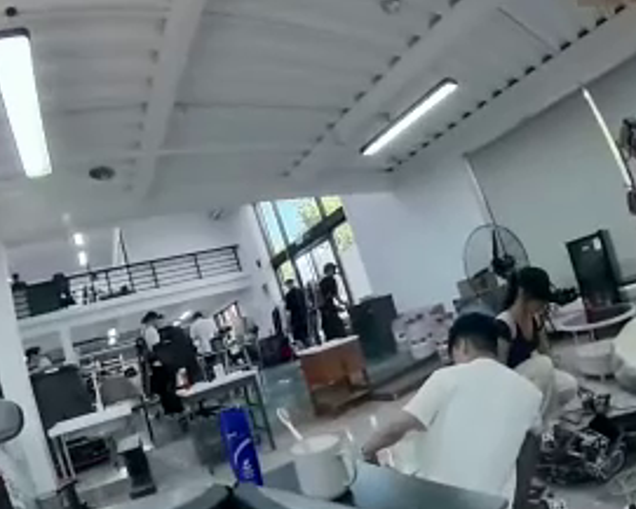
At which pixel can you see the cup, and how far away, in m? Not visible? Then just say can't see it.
x=318, y=465, 0.5 m
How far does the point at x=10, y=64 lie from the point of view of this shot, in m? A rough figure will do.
1.2 m
